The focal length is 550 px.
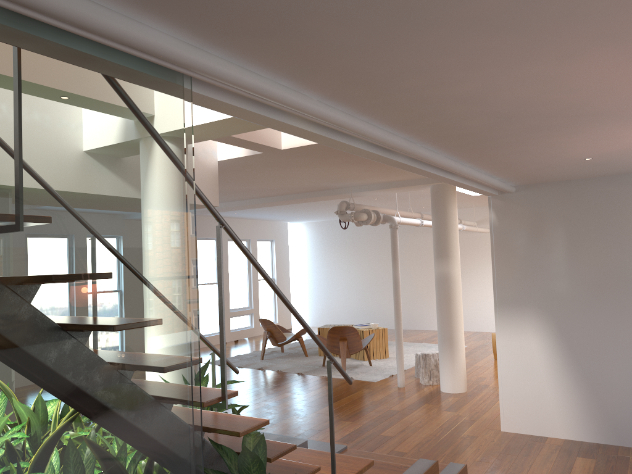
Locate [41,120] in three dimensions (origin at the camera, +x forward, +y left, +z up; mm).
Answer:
(1292, 648, 275)

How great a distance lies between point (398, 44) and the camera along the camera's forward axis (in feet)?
5.55

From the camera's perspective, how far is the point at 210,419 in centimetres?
240

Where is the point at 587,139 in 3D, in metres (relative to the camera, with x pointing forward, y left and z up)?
(3.24, -1.61, 0.57)

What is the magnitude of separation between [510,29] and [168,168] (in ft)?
3.57

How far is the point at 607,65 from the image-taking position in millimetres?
1952

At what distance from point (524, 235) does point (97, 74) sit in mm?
4549

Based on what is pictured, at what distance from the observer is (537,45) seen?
1.75 meters

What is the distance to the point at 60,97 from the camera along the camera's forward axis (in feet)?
4.38

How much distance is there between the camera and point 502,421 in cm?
525

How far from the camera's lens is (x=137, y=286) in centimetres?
150

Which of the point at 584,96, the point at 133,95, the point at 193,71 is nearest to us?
the point at 133,95

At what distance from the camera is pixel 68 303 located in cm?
132

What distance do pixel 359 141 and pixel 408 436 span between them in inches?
135

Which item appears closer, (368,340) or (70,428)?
(70,428)

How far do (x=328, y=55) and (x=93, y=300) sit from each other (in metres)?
1.02

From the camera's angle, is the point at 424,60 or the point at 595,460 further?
the point at 595,460

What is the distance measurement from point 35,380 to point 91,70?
779 millimetres

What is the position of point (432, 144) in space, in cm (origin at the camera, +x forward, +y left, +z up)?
(320, -68, 54)

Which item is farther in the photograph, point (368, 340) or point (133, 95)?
point (368, 340)

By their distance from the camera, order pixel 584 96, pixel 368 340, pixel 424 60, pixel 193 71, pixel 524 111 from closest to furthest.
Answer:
pixel 193 71
pixel 424 60
pixel 584 96
pixel 524 111
pixel 368 340

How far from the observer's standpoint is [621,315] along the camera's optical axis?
15.6ft

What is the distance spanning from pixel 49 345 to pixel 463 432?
188 inches
